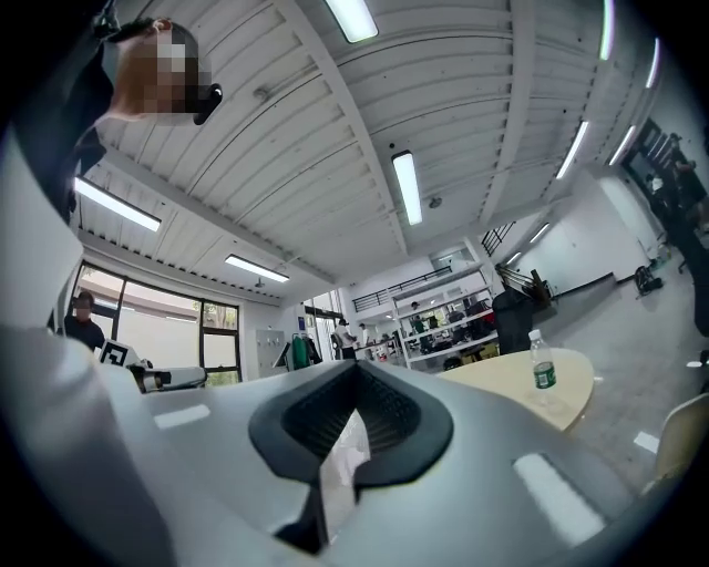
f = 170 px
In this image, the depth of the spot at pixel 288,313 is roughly 5.1 meters.
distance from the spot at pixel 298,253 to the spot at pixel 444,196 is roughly 2.7 meters
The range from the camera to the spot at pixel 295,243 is 2.7 meters.
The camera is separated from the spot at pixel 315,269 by 3.6 meters.
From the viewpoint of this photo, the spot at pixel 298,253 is 3.0 meters away.
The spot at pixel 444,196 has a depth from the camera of 2.4 meters.
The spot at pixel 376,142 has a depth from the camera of 1.5 meters.
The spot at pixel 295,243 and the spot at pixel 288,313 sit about 3.3 meters from each other.
